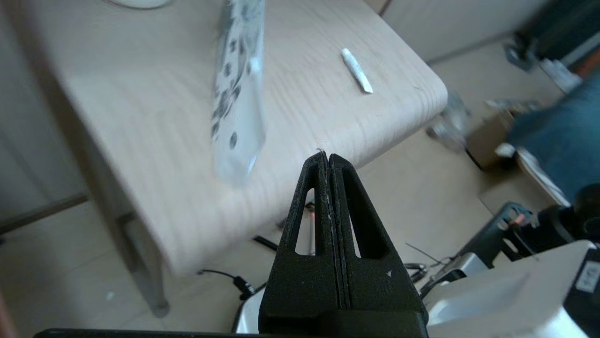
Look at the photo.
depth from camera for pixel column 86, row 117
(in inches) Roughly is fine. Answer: Its depth is about 10 in.
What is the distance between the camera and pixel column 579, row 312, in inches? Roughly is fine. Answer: Roughly 9 in.
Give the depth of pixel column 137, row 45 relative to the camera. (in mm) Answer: That's 300 mm.
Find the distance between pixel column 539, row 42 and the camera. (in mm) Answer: 2562 mm from the camera.
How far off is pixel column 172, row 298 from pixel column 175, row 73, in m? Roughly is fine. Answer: That's roughly 0.77 m.
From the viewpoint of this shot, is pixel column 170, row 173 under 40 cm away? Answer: Yes
